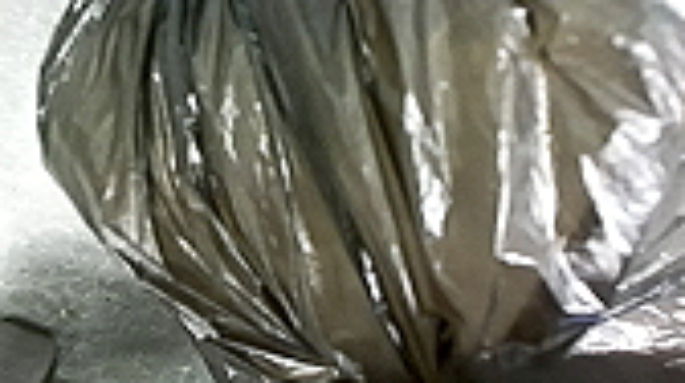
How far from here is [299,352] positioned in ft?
0.457

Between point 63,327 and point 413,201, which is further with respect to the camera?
point 63,327

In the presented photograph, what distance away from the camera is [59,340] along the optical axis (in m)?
0.396

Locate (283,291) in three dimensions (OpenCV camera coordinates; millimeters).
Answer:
(-22, 37, 136)

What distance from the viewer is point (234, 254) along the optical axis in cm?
14.2

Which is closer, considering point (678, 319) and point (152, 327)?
point (678, 319)

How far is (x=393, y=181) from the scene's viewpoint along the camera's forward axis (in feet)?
0.393

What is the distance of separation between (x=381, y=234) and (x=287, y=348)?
0.198ft

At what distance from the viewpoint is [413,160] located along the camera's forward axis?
117 mm

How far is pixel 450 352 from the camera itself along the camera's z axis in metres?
0.126

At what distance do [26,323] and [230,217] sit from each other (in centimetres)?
38.9

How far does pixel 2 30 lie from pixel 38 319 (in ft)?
0.915

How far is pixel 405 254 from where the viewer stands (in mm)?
121

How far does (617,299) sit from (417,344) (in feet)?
0.219

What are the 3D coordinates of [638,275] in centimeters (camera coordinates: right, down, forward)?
(9.8, 2.8, 12.2)

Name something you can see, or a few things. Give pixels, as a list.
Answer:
- trash bag (307, 185)

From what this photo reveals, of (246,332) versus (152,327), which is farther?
(152,327)

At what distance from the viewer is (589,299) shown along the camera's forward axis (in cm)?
11.9
